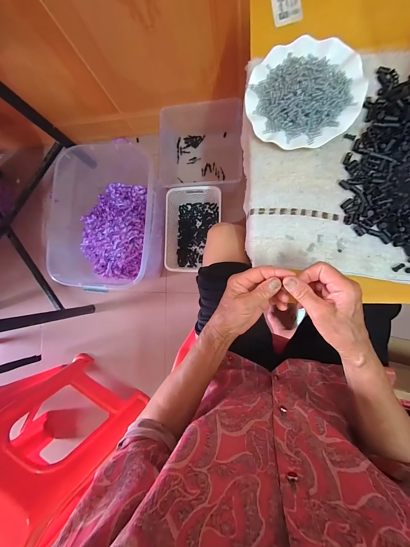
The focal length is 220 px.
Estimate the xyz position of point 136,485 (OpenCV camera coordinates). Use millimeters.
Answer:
(-71, 219, 229)

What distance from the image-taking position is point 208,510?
0.199 metres

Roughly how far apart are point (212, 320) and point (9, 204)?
3.796ft

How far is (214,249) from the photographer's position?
1.572 ft

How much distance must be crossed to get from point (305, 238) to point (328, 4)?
411mm

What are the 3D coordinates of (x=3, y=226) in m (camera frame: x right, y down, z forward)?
(-0.810, -0.190, 0.893)

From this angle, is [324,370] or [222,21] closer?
[324,370]

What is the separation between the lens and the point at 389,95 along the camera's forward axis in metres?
0.350

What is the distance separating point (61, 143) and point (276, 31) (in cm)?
77.6

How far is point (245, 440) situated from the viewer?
270 mm

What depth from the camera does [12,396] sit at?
80.4 centimetres

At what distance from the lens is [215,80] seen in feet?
2.265

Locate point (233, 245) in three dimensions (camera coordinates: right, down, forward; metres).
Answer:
(0.059, -0.059, 0.464)

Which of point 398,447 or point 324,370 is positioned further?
point 324,370

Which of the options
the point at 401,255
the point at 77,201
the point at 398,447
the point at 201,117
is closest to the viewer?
the point at 398,447

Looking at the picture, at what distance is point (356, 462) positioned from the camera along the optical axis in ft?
0.824

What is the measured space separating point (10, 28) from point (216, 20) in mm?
541

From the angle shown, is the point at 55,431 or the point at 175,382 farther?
the point at 55,431

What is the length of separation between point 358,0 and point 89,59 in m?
0.672

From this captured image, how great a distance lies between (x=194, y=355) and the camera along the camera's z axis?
1.147 feet

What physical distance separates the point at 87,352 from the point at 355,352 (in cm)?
107.2

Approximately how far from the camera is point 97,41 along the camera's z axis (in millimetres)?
593

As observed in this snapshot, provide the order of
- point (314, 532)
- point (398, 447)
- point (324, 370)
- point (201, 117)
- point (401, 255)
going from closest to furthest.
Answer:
point (314, 532) < point (398, 447) < point (401, 255) < point (324, 370) < point (201, 117)
